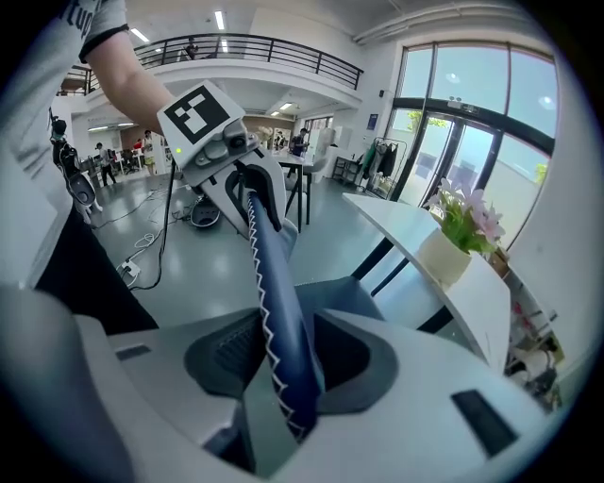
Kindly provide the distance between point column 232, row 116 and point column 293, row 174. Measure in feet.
5.8 ft
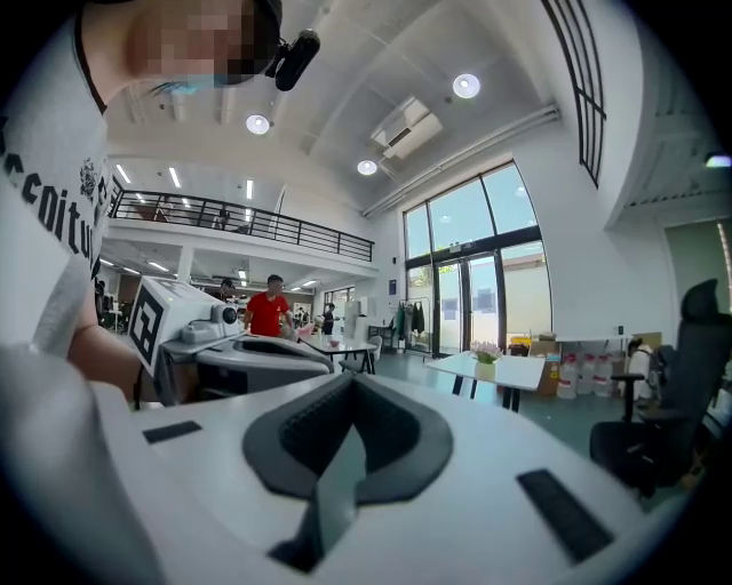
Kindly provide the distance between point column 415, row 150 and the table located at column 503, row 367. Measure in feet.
16.7 ft
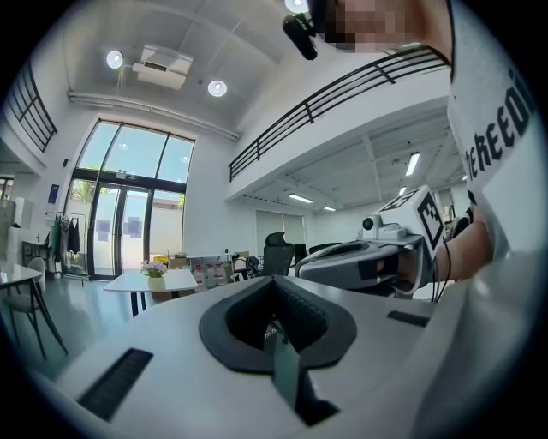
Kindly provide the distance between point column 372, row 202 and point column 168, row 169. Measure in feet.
25.0 ft
